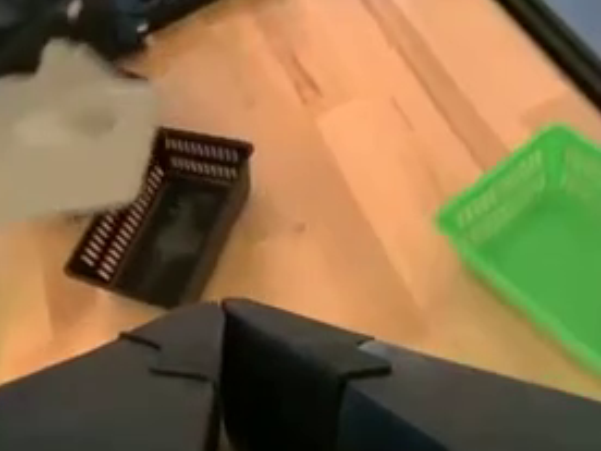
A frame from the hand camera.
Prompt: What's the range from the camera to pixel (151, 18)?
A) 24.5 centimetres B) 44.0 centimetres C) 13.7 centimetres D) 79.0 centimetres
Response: D

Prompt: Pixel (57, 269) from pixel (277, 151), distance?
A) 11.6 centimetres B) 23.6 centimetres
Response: B

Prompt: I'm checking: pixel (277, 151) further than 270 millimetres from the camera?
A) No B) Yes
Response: B

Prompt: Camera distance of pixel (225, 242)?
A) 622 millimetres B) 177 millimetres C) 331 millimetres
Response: A

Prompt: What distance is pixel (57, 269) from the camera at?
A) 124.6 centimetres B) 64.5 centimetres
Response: B

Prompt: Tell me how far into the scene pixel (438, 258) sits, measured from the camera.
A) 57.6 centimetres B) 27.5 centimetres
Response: A

